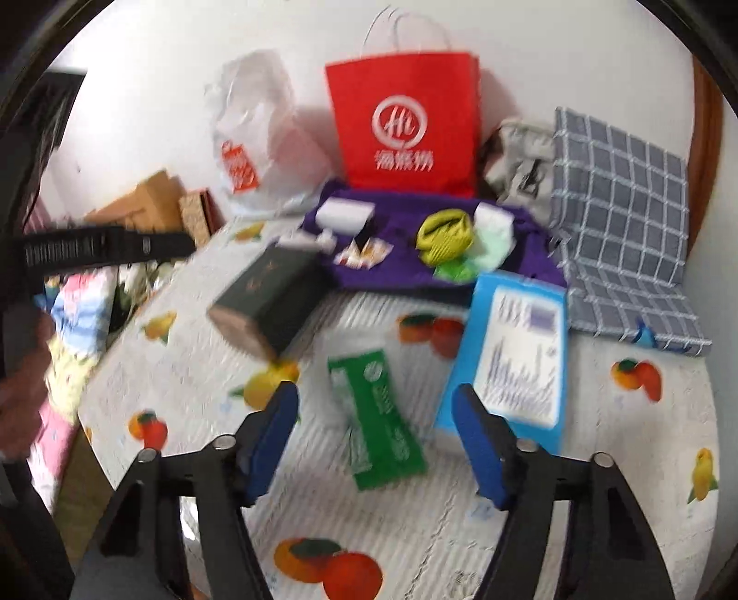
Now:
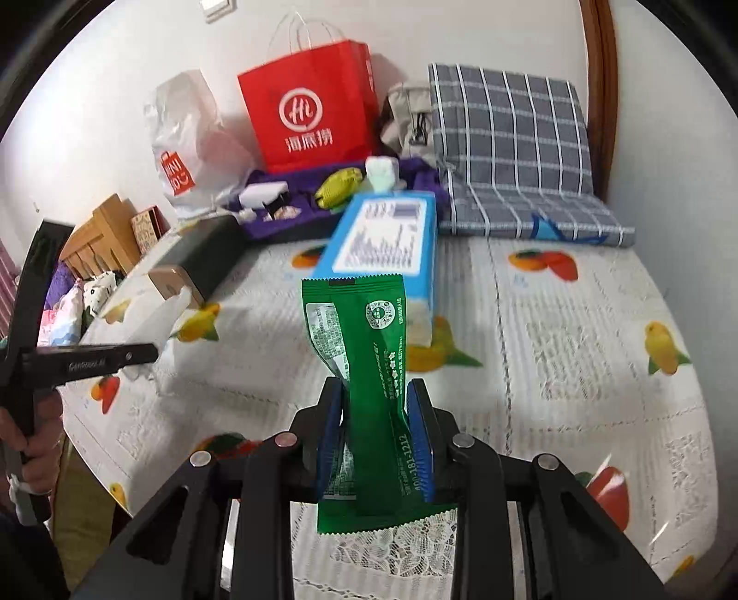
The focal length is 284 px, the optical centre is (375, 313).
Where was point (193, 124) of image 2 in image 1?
[265, 116]
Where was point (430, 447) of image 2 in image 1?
on the gripper
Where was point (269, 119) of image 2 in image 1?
[358, 125]
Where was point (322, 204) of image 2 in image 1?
[426, 260]
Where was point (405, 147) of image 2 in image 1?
[512, 193]
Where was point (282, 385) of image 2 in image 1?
[385, 499]
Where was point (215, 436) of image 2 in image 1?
[304, 538]
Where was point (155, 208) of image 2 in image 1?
[207, 192]
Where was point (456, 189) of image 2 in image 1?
[570, 270]
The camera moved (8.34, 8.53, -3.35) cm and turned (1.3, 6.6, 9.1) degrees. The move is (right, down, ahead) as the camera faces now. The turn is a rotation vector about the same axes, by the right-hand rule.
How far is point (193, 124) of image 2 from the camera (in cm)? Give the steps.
Match in image 1: (265, 116)
Lens distortion: too large to triangulate
Depth ≈ 36.0 cm
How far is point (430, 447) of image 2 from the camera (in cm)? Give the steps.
Match in image 1: it moves with the camera, so can't triangulate
Depth ≈ 7.2 cm
